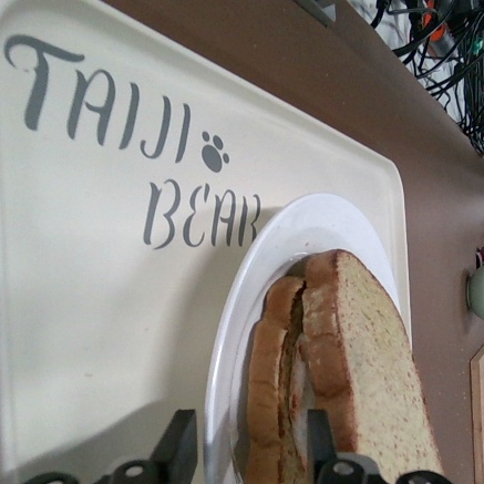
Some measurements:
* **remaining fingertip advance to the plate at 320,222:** 0.08 m
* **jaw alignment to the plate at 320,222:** 0.03 m right and 0.08 m up
